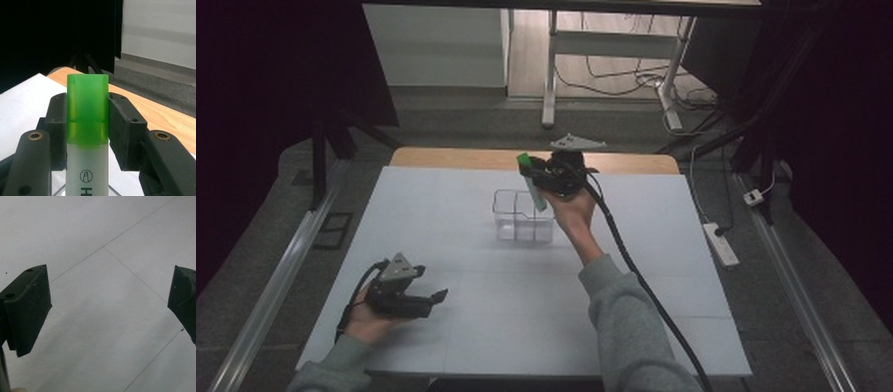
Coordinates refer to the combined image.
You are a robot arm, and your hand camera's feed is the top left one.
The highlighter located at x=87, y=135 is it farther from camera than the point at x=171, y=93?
no

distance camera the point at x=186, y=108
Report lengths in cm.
~132 cm

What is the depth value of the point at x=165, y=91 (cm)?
~149 cm

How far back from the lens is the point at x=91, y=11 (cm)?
~120 cm

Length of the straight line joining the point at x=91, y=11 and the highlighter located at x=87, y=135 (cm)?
~127 cm

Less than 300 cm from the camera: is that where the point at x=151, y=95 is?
yes

